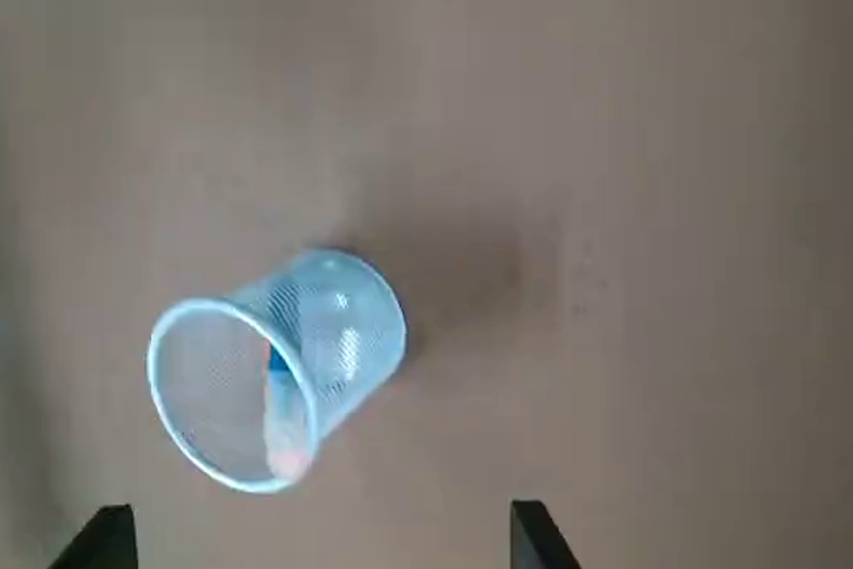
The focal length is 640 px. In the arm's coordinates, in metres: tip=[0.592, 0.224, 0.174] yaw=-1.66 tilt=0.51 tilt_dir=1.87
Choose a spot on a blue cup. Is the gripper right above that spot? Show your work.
Blue cup: pixel (276, 370)
Spot straight below the gripper: (515, 300)
Gap right in the image ≈ -0.075 m
Gap up in the image ≈ -0.015 m
Image right, in the arm's axes = (cos(yaw), sin(yaw)) = (cos(-1.66), sin(-1.66)) = (-0.089, -0.996)
Image up, in the arm's axes = (-sin(yaw), cos(yaw)) = (0.996, -0.089)
Move = gap right × image right + gap up × image up = -0.075 × (-0.089, -0.996) + (-0.015) × (0.996, -0.089) = (-0.008, 0.076) m
Goal = tip + move = (0.592, 0.224) + (-0.008, 0.076) = (0.584, 0.300) m
Length of the move = √((-0.008)² + 0.076²) = 0.076 m
Lined up (within 0.02 m)? 0.076 ≥ 0.02, so no
